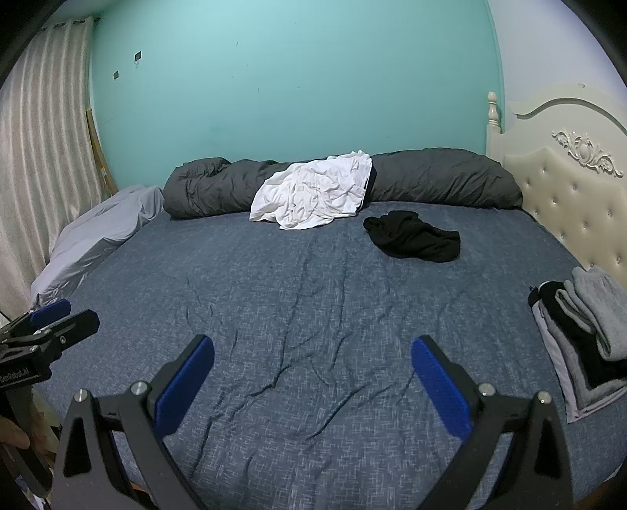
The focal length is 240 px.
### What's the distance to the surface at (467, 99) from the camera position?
771 millimetres

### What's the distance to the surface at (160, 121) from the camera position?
1051 millimetres

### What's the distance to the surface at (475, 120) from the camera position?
826 millimetres

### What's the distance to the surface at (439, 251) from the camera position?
611 millimetres

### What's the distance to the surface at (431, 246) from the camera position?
616 millimetres

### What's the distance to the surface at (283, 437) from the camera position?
315 millimetres

